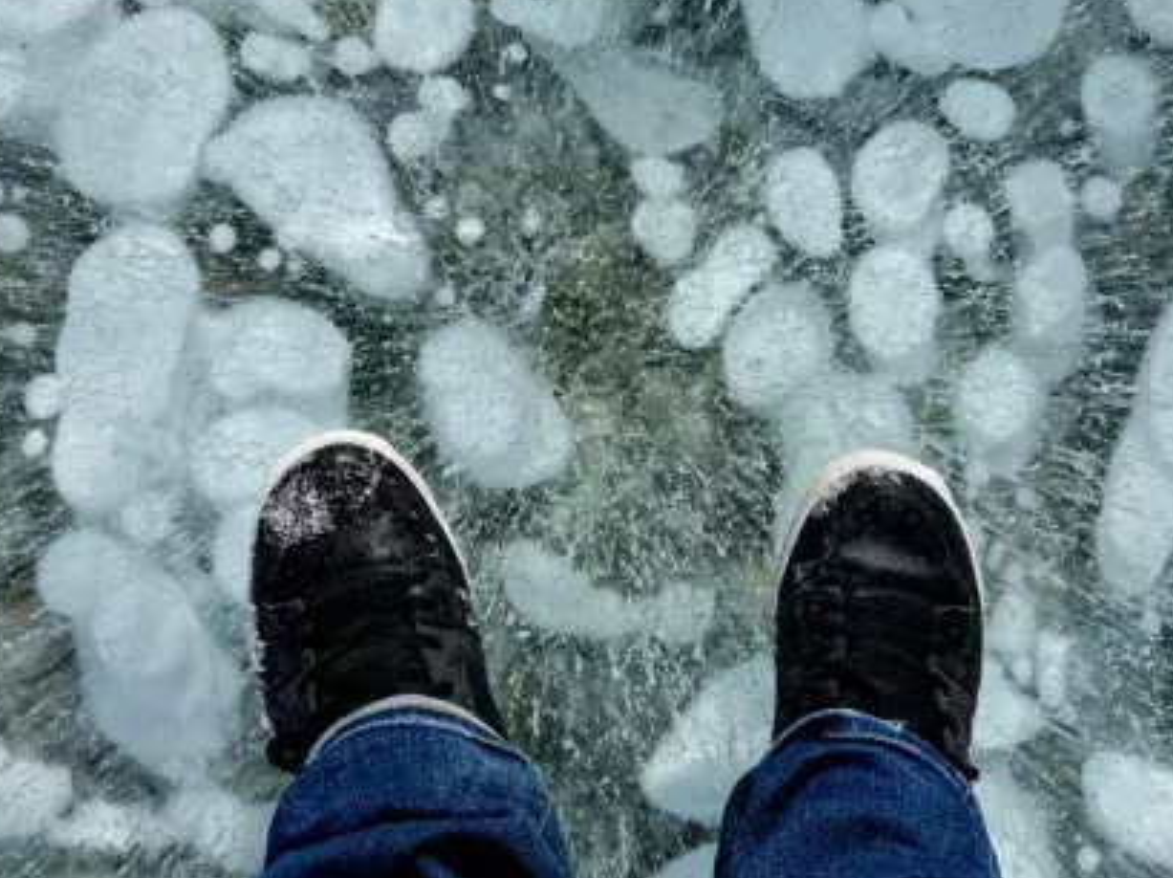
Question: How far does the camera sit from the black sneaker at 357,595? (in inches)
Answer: 36.3 in from the camera.

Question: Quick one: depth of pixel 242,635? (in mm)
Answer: Looks like 969 mm.

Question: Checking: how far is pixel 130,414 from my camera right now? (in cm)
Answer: It's about 96.9 cm away.

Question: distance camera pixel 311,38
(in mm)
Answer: Looks like 983 mm.

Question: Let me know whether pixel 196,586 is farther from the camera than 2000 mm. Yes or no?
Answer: No

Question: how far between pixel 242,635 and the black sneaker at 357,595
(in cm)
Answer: The distance is about 9.4 cm.

